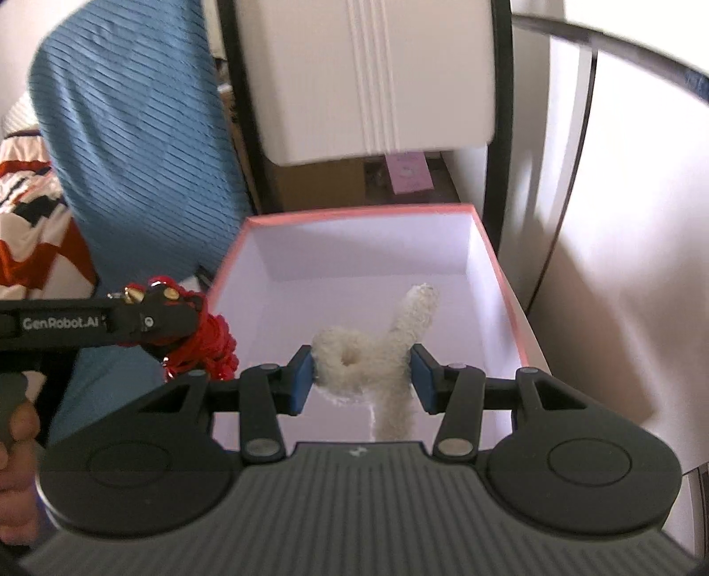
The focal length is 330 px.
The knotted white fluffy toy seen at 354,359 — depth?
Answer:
approximately 128 millimeters
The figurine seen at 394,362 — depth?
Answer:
approximately 124 millimeters
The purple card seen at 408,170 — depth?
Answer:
approximately 1191 millimeters
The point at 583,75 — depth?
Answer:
approximately 260 millimeters
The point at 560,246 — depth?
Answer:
approximately 407 millimeters
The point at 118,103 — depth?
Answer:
approximately 296 millimeters
